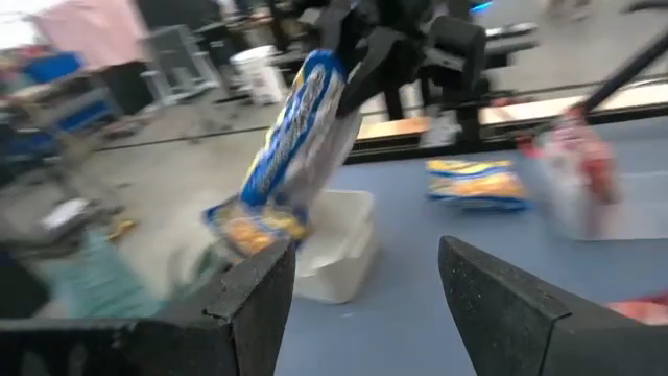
1. What left-right shift would put the TCP in line with the yellow-and-blue noodle packet at 474,184 in cm?
right: 18.3 cm
